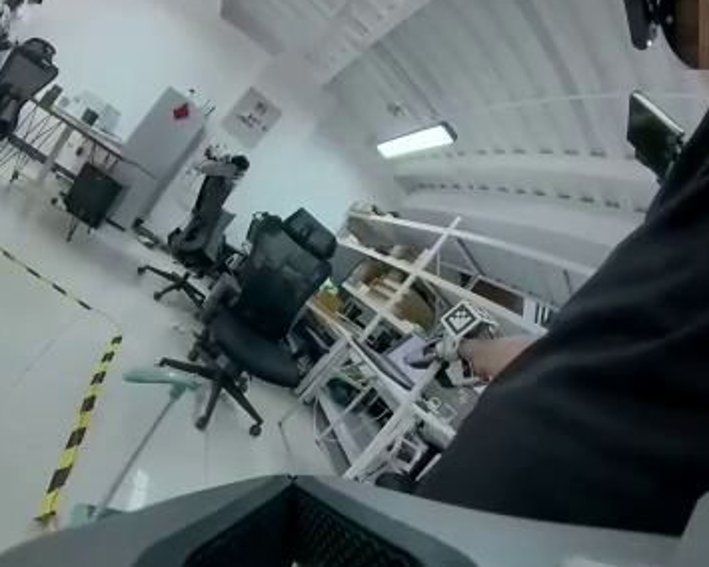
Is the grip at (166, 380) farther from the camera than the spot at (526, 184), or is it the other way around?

The spot at (526, 184)

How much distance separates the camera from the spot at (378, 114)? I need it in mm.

3660 millimetres

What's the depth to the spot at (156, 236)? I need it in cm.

305 centimetres

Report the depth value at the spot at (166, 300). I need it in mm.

2097 millimetres

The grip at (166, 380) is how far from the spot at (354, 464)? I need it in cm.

110 centimetres

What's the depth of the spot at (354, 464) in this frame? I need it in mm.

1178 millimetres

